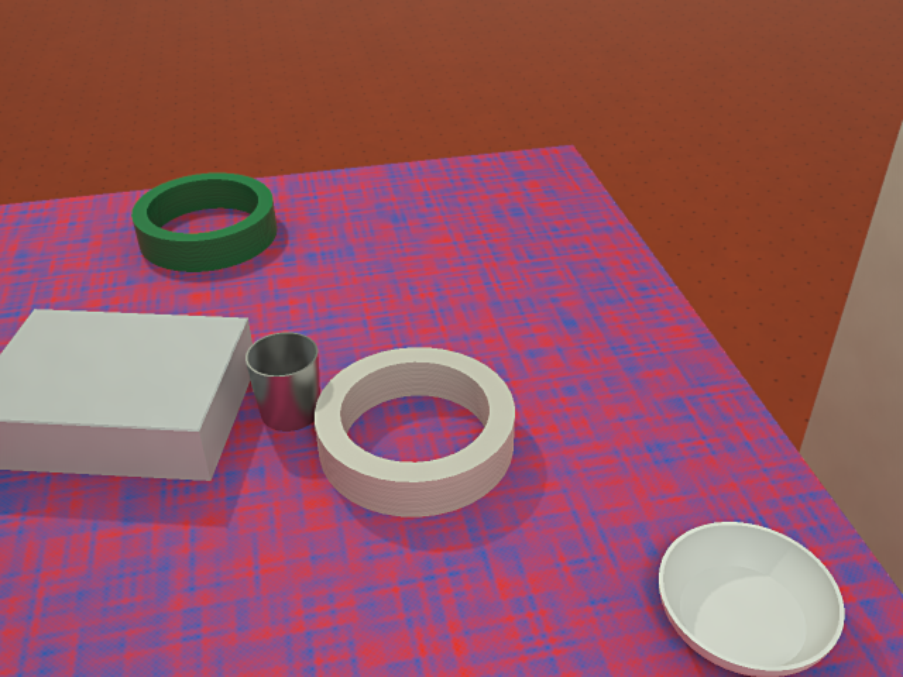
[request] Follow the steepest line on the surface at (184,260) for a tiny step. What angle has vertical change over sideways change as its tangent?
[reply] approx. 90°
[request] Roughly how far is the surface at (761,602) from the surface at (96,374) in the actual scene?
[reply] approx. 340 mm
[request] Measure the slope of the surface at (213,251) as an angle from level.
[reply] approx. 90°
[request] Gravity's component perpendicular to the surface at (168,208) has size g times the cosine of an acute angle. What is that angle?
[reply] approx. 90°
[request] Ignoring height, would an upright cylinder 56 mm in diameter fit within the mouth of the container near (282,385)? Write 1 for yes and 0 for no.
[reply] 0
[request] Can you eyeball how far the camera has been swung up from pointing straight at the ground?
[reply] approx. 52°
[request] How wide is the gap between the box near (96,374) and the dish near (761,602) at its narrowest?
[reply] approx. 221 mm
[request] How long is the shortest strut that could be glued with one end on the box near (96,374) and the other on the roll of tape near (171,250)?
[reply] approx. 95 mm
